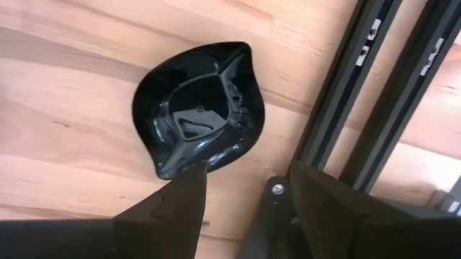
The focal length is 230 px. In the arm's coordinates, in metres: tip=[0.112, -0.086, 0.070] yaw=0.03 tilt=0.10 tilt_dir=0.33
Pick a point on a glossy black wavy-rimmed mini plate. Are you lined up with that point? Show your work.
Glossy black wavy-rimmed mini plate: at (198, 108)
Spot straight below the gripper: (235, 129)
Error right in the picture ≈ -0.026 m
Error up in the picture ≈ 0.016 m
Picture right, in the arm's axes = (cos(yaw), sin(yaw)) = (cos(0.03), sin(0.03)) = (1.000, 0.030)
Picture up, in the arm's axes = (-sin(yaw), cos(yaw)) = (-0.030, 1.000)
Move = error right × picture right + error up × picture up = -0.026 × (1.000, 0.030) + 0.016 × (-0.030, 1.000) = (-0.026, 0.015) m
New position = tip + move = (0.112, -0.086) + (-0.026, 0.015) = (0.086, -0.071) m
Distance to move = √((-0.026)² + 0.015²) = 0.030 m
Lined up (within 0.02 m)? 0.030 ≥ 0.02, so no
